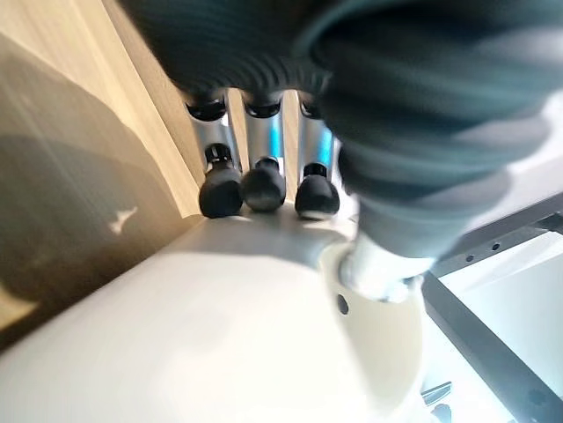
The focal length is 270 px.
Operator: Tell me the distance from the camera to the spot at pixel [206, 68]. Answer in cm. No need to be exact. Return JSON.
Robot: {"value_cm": 7}
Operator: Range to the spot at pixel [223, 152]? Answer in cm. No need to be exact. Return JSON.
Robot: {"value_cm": 12}
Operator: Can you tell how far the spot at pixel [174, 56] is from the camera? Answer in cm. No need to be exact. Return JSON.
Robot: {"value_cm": 6}
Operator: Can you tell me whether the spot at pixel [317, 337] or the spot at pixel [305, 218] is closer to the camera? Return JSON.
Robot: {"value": "spot at pixel [317, 337]"}
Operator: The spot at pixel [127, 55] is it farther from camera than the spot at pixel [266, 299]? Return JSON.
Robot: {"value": true}
